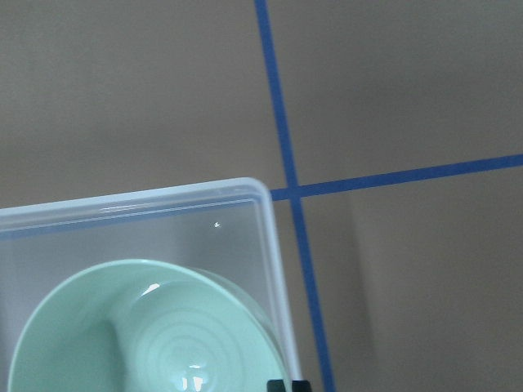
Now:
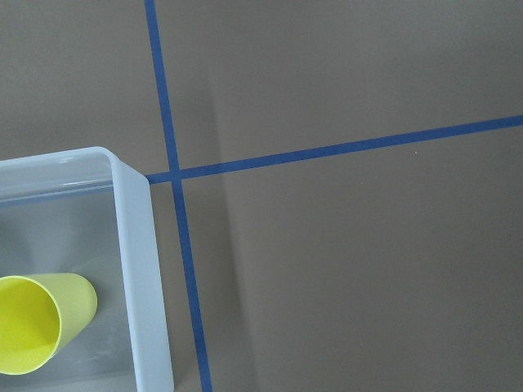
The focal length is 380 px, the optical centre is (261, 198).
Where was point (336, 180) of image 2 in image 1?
out of view
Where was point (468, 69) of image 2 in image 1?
out of view
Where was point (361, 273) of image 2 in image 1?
out of view
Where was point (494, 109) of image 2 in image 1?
out of view
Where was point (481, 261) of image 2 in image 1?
out of view
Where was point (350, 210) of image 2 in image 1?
out of view
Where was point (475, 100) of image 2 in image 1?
out of view
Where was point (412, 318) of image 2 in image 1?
out of view
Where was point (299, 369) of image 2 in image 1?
out of view
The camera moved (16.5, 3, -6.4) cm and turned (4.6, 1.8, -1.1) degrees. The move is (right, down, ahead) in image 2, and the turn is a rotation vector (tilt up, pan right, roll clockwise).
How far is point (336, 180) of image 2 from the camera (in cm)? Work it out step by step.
In image 1: out of view, so can't triangulate
Depth by eye ≈ 37.7 cm
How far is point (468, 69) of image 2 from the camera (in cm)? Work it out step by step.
In image 1: out of view, so can't triangulate
Depth by eye ≈ 38.1 cm
